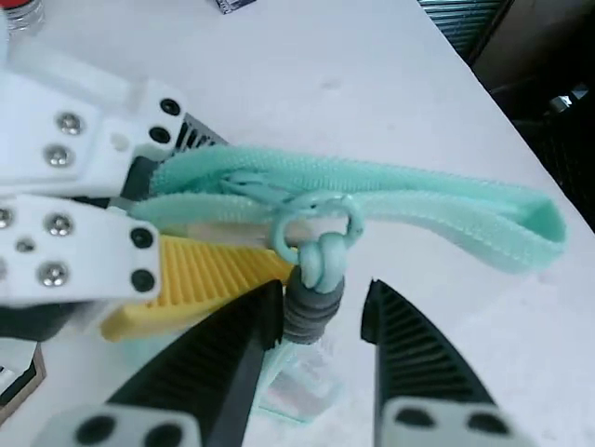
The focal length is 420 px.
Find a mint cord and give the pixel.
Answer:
(321, 252)

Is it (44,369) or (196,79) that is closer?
(44,369)

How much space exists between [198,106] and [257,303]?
29.4cm

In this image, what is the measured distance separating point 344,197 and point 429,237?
297mm

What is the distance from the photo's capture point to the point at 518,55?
119.4cm

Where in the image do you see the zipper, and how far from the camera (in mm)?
(390, 182), 119 mm

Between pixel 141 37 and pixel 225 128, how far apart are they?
0.12 metres

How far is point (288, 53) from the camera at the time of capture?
0.43m

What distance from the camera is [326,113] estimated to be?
1.367ft

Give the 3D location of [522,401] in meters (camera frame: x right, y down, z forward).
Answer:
(0.179, 0.148, 0.350)

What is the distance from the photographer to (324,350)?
1.031 feet

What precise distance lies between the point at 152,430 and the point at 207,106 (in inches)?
13.30

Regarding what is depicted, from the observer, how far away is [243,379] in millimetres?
98

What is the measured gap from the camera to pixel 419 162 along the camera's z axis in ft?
1.40

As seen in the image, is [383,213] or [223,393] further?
[383,213]

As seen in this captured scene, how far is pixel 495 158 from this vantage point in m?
0.47

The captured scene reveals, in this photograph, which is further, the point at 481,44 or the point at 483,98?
the point at 481,44

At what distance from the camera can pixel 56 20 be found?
0.36m

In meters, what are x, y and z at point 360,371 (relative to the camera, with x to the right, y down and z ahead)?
(0.040, 0.111, 0.317)
